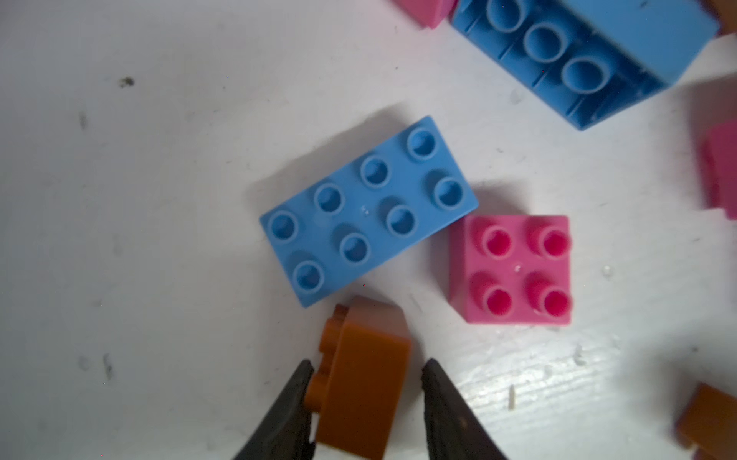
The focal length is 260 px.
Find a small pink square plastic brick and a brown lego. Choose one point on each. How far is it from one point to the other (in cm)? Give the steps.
Small pink square plastic brick: pixel (510, 261), depth ~ 7.9 cm
Brown lego: pixel (354, 388), depth ~ 6.9 cm
Gap in the image plane ~ 5.6 cm
Depth gap = 7.9 - 6.9 = 1.0 cm
Distance = sqrt(gap in the image plane**2 + depth gap**2) = sqrt(5.6**2 + 1.0**2) = 5.7 cm
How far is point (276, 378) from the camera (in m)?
0.101
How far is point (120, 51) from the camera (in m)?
0.108
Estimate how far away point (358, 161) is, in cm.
8.3
